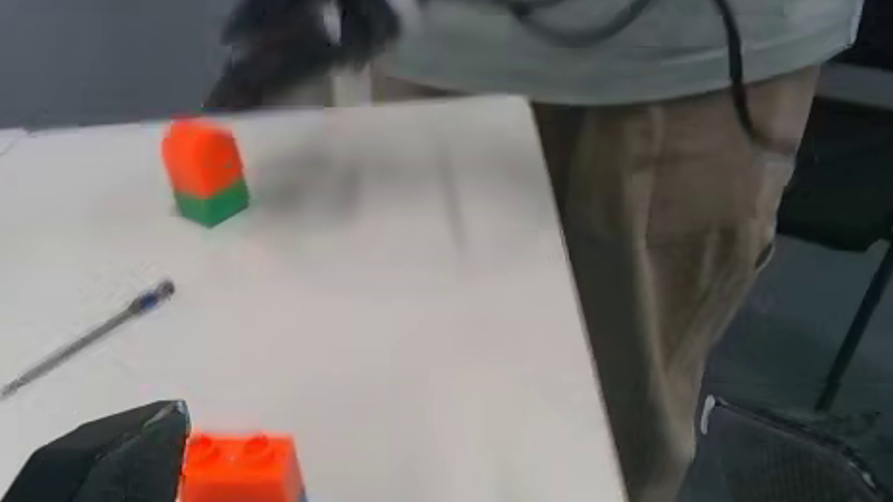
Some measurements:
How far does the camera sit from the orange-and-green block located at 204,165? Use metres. It's roughly 0.416 metres from the lens.
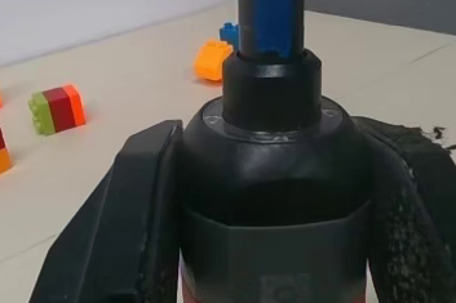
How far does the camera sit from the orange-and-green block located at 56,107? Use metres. It's roughly 0.439 metres from the lens.
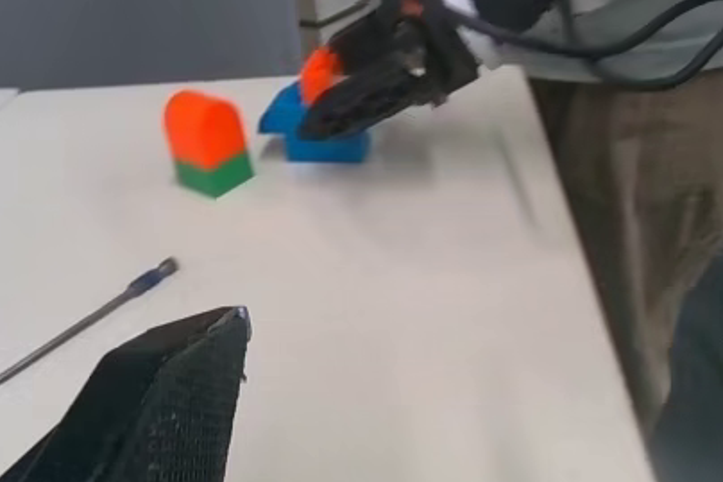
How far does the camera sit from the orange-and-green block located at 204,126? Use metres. It's roughly 0.375 metres from the lens.
